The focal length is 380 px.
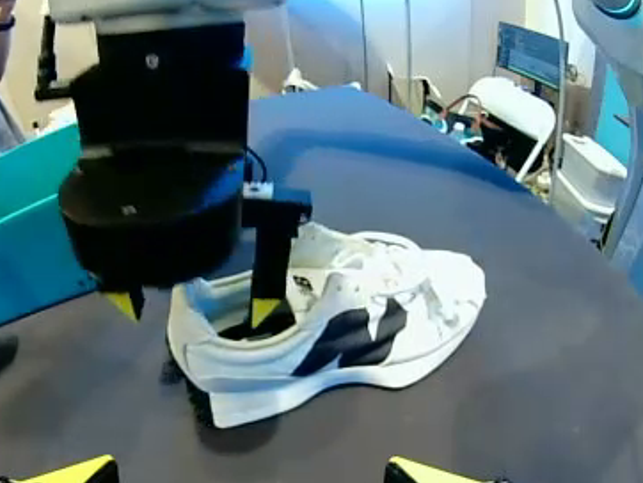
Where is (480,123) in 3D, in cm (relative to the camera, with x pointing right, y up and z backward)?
(60.0, 46.1, -127.7)

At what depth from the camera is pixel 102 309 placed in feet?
1.233

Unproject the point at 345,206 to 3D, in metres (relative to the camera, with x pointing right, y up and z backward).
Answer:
(0.034, 0.049, -0.529)

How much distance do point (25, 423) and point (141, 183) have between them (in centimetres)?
32.4

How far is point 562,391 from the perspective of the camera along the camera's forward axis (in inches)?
11.42

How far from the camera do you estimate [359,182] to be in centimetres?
58.8

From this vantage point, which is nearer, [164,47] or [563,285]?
[164,47]

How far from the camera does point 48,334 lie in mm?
344

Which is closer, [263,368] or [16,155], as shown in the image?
[263,368]

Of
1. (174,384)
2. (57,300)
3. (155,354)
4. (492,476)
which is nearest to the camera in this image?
(492,476)

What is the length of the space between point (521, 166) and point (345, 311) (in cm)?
131.5

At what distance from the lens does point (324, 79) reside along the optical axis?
2.192m

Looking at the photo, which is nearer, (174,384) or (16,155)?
(174,384)

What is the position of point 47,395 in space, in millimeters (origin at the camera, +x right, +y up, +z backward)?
(-274, -144, -280)

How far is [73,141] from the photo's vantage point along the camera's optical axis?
596mm

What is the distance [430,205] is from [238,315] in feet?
1.166

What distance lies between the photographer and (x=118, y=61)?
115 mm

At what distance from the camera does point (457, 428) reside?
0.878 feet

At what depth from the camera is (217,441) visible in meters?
0.258

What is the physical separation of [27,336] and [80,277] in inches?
4.07

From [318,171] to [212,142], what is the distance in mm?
492

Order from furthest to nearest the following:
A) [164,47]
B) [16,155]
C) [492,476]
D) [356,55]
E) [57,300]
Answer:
[356,55], [16,155], [57,300], [492,476], [164,47]

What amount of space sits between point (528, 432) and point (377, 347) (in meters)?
0.162
